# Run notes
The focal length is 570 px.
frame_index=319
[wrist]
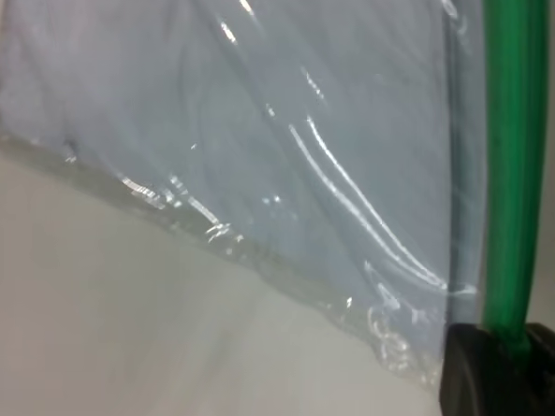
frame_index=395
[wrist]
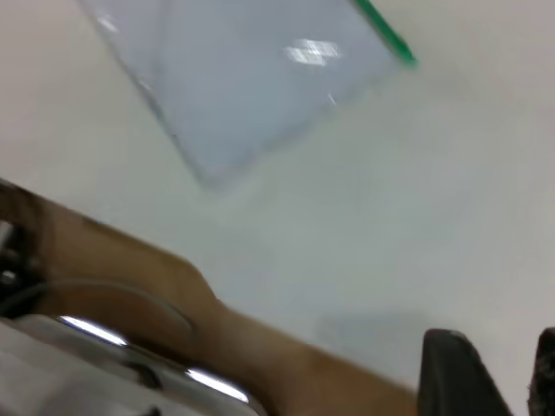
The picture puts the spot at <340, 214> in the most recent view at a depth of 55 cm.
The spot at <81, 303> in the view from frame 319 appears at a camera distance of 24 cm.
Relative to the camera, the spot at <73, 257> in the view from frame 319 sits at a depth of 24 cm.
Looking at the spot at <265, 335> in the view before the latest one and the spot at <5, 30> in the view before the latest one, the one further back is the spot at <5, 30> in the view before the latest one.
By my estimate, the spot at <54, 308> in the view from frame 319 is 25 cm from the camera.
